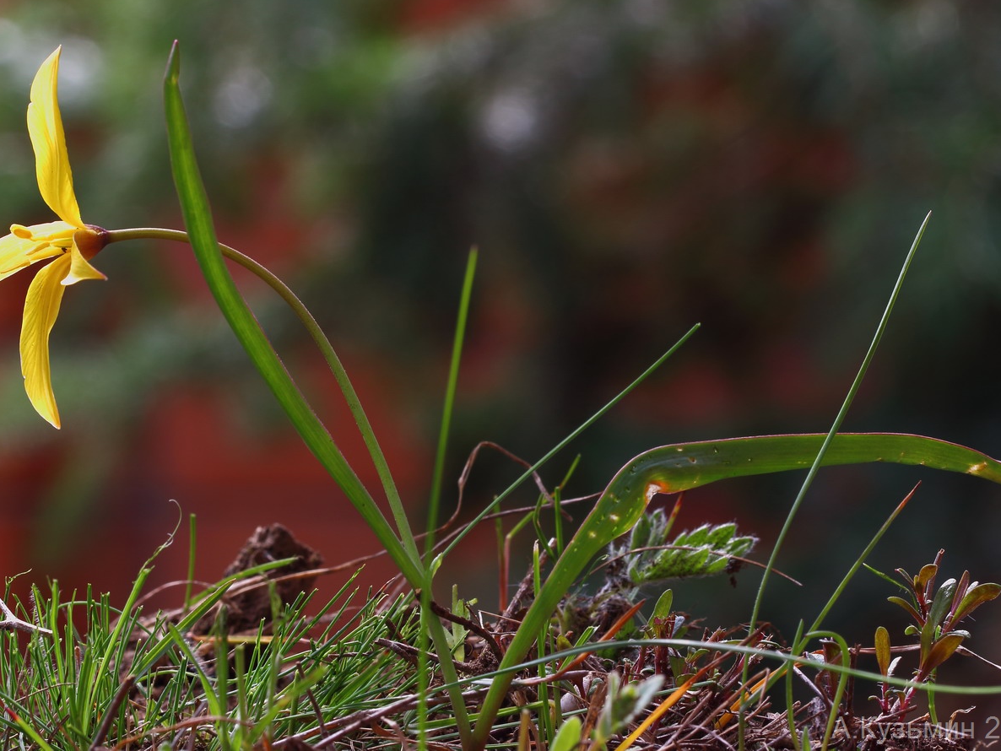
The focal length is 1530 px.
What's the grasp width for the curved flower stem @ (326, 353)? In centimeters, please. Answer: 0.2 cm
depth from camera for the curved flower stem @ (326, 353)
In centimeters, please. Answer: 27.8 cm
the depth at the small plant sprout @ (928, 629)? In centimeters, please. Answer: 27.9 cm
